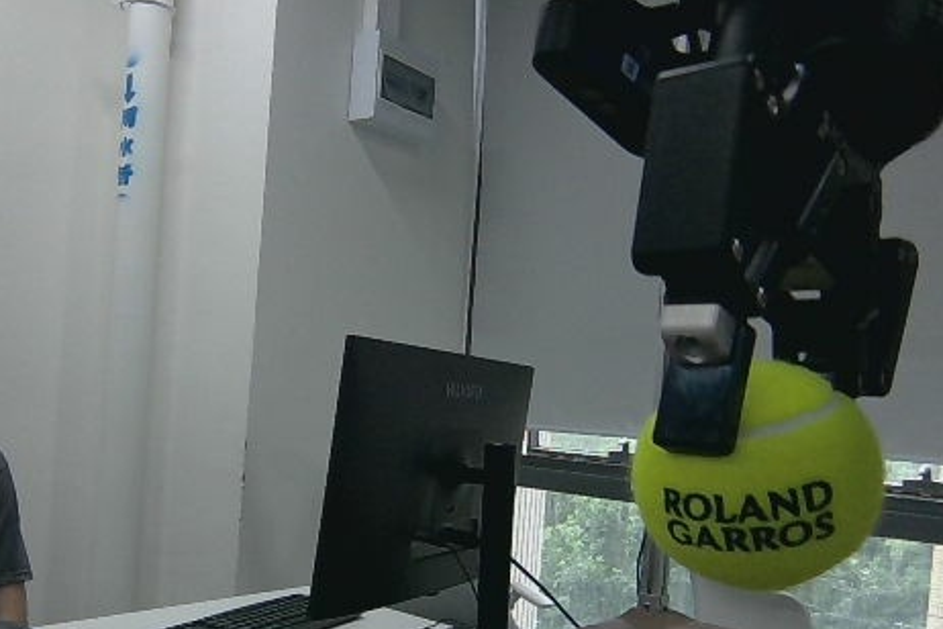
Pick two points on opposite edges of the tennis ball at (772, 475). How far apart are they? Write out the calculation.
Physical size ≈ 6.4 cm
Edges: (654, 538), (869, 425)
Size in pixels = sqrt((869 - 654)^2 + (538 - 425)^2) = 243 px
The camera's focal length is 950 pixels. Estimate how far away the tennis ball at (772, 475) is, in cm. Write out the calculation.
Distance = focal length * physical size / size in pixels = 950 * 6.4 / 243 = 25.0 cm
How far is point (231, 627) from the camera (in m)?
1.412
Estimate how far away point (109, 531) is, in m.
2.536
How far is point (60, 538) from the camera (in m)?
2.680
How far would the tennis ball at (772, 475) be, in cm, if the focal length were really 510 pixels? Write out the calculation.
Distance = focal length * physical size / size in pixels = 510 * 6.4 / 243 = 13.4 cm
